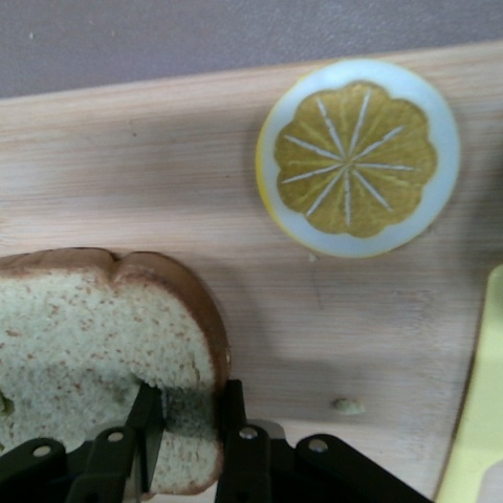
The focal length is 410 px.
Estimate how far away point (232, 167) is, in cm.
13.1
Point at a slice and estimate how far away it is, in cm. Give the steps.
Pixel: (357, 149)
Edges: (257, 158), (458, 158)
Size in pixels = 458 - 257 = 201 px
True size ≈ 5.8 cm
Depth = focal length * true size / size in pixels = 410 * 5.8 / 201 = 11.8 cm
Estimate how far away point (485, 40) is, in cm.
11.2
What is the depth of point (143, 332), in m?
0.143
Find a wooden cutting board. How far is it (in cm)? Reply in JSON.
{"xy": [131, 167], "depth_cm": 13.8}
